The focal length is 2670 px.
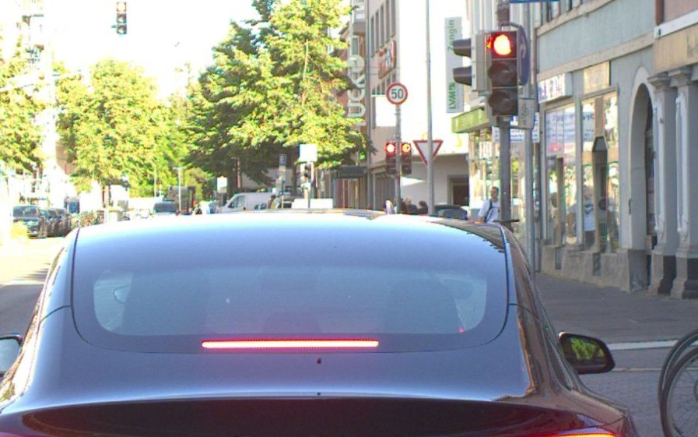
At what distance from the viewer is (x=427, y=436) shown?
5.69 metres

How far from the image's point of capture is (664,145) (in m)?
43.1

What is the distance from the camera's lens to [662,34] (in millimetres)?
41884

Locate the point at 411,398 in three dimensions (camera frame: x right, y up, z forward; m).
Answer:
(0.13, -0.39, 5.80)

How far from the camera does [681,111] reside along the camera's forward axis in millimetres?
39361

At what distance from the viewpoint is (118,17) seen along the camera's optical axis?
64.5 m

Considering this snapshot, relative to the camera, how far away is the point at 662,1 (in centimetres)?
4182

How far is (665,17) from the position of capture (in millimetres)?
41735

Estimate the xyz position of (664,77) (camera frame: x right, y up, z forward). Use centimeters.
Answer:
(494, 220, 4197)

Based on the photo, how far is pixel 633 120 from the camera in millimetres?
46024

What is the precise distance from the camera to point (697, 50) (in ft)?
125
